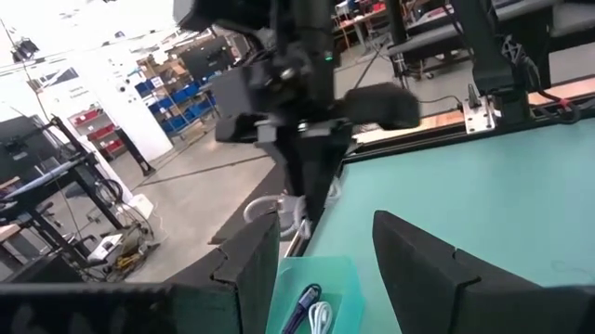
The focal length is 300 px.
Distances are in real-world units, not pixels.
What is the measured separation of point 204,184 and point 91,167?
3.815ft

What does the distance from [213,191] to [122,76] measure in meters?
2.811

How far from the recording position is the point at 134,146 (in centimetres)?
470.1

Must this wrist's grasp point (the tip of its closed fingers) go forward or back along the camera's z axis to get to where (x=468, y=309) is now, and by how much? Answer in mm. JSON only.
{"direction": "back", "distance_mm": 53}

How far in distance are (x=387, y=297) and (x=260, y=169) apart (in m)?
2.958

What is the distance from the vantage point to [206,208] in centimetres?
302.0

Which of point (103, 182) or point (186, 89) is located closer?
point (103, 182)

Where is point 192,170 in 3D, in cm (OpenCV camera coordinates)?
(-152.8, 0.7, 428.6)

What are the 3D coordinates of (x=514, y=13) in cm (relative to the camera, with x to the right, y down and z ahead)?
(56.7, -41.4, 78.6)

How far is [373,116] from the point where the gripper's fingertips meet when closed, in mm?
110

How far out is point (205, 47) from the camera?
4065mm

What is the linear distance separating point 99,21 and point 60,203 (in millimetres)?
2785

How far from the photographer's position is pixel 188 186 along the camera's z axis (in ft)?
12.483

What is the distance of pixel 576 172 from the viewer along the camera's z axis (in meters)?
0.432

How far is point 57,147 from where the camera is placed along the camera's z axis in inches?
110.20

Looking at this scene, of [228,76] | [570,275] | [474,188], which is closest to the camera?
[228,76]

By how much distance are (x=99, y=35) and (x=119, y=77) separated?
24.07 inches

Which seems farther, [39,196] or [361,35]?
[361,35]

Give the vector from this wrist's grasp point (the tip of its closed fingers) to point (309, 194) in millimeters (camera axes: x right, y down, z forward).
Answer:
(-3, 2, 144)

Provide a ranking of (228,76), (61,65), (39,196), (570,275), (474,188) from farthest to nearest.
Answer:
(61,65) → (39,196) → (474,188) → (570,275) → (228,76)

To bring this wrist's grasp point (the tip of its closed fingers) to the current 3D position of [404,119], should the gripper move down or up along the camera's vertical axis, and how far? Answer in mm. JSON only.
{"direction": "up", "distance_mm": 55}

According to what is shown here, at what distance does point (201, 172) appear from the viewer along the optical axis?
4082 millimetres

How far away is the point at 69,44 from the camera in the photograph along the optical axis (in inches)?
161.00

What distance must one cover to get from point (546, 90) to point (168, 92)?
5532 mm

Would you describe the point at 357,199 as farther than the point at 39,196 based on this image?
No

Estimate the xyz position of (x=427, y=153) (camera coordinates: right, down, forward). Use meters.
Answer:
(0.272, -0.035, 0.642)

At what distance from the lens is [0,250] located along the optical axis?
223.5 centimetres
